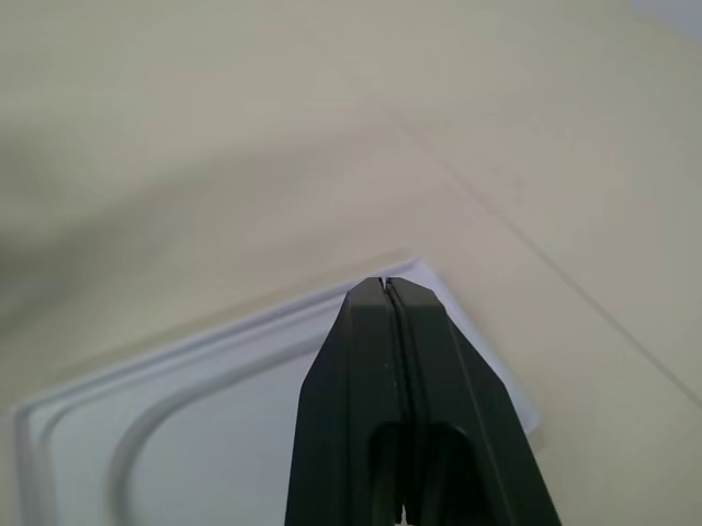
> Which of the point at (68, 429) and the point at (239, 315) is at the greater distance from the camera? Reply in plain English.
Comparing how far the point at (68, 429) and the point at (239, 315) are from the camera, the farther is the point at (239, 315).
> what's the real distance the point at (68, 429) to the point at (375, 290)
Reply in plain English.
The real-world distance between the point at (68, 429) and the point at (375, 290) is approximately 0.149 m.
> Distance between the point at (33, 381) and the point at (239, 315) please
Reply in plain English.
The estimated distance from the point at (239, 315) to the point at (33, 381) is 0.087 m.
